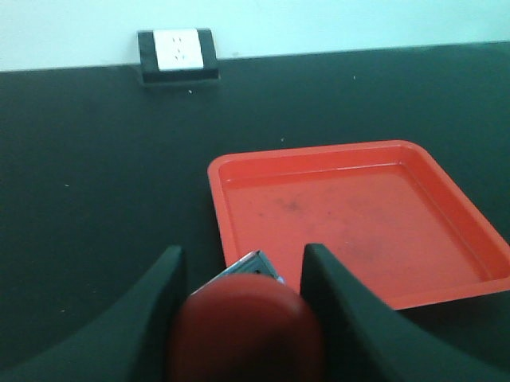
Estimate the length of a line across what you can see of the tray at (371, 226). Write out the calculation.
Physical span: about 32.8 cm
Opposite edges: (221, 239), (483, 217)
Span in pixels = sqrt((483 - 221)^2 + (239 - 217)^2) = 263 px
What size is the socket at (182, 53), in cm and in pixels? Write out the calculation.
Physical span: about 14.3 cm
Opposite edges: (140, 58), (214, 51)
Span in pixels = sqrt((214 - 140)^2 + (58 - 51)^2) = 74 px
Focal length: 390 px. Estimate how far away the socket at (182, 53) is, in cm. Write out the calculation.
Distance = focal length * physical span / span in pixels = 390 * 14.3 / 74 = 75.4 cm
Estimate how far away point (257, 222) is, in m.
0.503
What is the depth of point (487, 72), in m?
0.884
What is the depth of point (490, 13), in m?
0.966
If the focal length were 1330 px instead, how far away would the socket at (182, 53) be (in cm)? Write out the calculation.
Distance = focal length * physical span / span in pixels = 1330 * 14.3 / 74 = 257.0 cm
